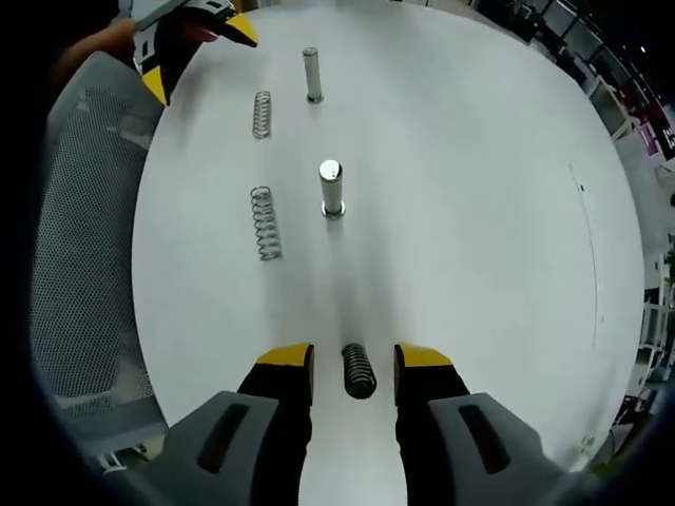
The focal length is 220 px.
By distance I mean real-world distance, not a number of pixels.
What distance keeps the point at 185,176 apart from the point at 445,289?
243mm

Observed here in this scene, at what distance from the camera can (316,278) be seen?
0.489 ft

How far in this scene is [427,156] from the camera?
0.168 metres

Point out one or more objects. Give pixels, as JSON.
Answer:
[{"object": "upright spring", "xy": [359, 370]}]

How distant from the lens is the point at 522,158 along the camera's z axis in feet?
0.583

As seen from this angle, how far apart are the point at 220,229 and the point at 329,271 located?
0.297 feet

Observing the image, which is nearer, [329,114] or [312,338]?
[312,338]

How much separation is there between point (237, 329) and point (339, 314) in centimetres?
7.5

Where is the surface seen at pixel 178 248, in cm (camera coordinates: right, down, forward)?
(-14.0, -0.2, 14.9)

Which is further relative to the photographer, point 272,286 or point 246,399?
point 272,286

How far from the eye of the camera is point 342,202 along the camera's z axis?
0.156 m

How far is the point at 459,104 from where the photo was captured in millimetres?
184

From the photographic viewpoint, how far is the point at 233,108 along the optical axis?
0.568 feet

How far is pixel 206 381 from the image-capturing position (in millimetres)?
132

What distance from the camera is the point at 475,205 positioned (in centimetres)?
16.3

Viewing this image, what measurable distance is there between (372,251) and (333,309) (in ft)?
0.156

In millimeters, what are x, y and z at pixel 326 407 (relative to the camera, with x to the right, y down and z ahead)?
(-14, 115, 133)

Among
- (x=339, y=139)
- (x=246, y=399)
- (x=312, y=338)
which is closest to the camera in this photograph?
(x=246, y=399)
